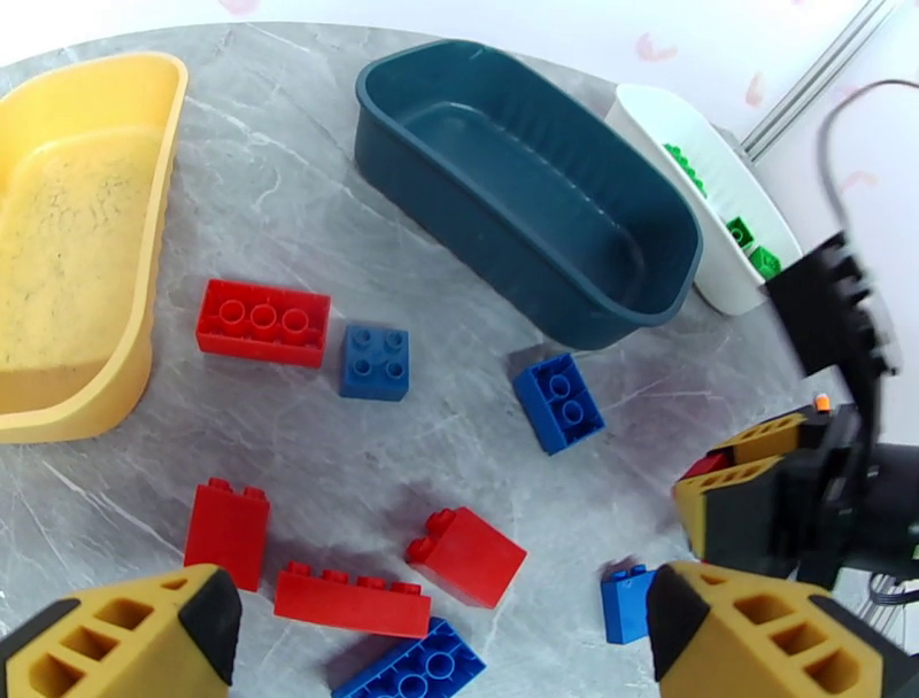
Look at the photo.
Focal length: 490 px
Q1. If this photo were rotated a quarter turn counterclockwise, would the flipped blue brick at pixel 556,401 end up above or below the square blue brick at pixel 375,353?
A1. Above.

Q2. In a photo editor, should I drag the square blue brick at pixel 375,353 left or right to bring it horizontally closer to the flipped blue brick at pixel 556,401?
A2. Right.

